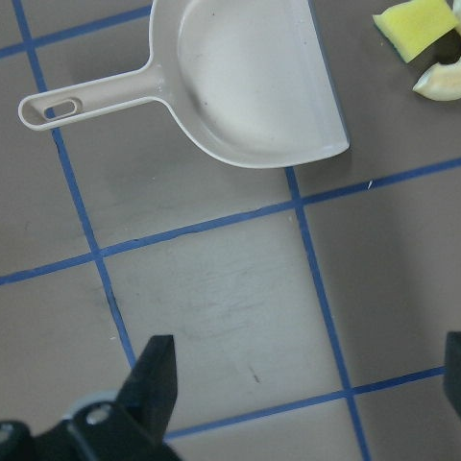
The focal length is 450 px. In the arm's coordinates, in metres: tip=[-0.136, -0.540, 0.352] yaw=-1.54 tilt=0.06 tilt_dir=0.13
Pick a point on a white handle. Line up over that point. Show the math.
White handle: at (57, 108)
Spot straight below the gripper: (297, 218)
Error right in the picture ≈ -0.243 m
Error up in the picture ≈ 0.121 m
Picture right, in the arm's axes = (cos(yaw), sin(yaw)) = (cos(-1.54), sin(-1.54)) = (0.031, -1.000)
Picture up, in the arm's axes = (-sin(yaw), cos(yaw)) = (1.000, 0.031)
Move = error right × picture right + error up × picture up = -0.243 × (0.031, -1.000) + 0.121 × (1.000, 0.031) = (0.113, 0.247) m
Goal = tip + move = (-0.136, -0.540) + (0.113, 0.247) = (-0.023, -0.293) m
Distance to move = √(0.113² + 0.247²) = 0.272 m
Lined up before moving (within 0.02 m)? 0.272 ≥ 0.02, so no
